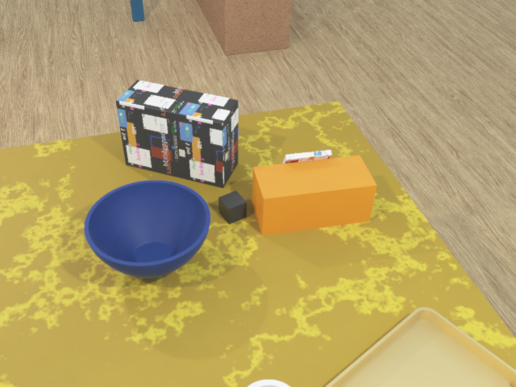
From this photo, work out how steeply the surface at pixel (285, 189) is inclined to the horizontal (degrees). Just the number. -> 0
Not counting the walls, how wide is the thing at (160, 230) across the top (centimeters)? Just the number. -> 12
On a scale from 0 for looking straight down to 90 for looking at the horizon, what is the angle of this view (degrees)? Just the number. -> 49
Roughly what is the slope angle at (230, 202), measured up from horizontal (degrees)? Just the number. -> 1
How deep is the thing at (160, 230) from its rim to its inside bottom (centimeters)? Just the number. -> 6
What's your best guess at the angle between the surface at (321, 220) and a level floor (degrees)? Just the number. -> 90
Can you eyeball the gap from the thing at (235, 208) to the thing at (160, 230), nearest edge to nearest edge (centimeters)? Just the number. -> 4
